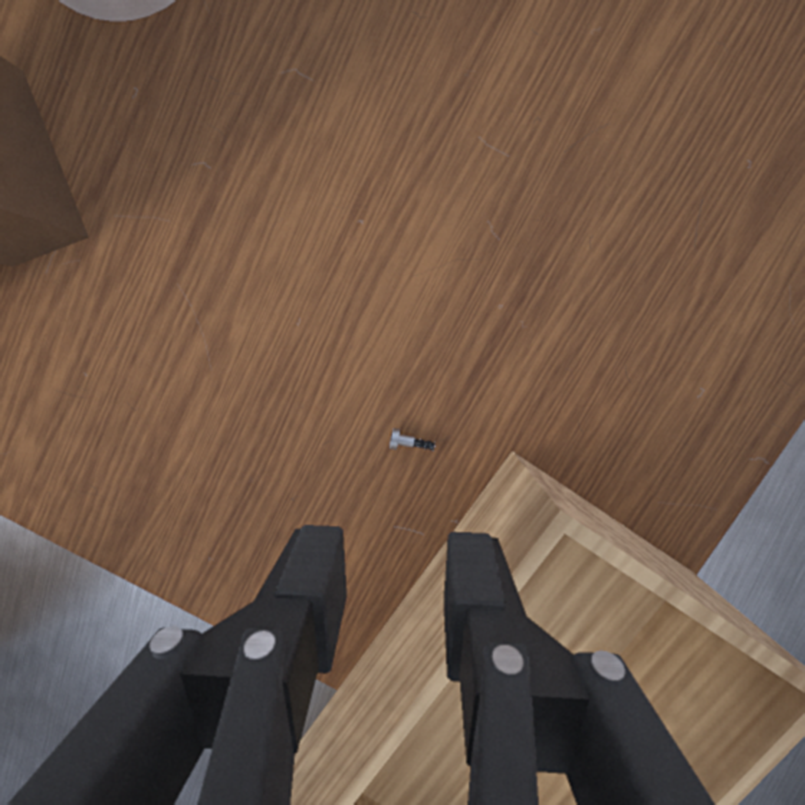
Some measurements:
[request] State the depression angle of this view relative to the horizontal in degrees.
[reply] 82
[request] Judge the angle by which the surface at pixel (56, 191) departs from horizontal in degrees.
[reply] 90
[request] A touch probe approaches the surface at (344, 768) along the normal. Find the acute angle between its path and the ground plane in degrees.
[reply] 0
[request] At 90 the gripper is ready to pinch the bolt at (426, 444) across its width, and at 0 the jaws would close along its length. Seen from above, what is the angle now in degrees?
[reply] 8
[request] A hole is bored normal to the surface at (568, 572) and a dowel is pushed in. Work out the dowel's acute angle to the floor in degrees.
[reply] 90
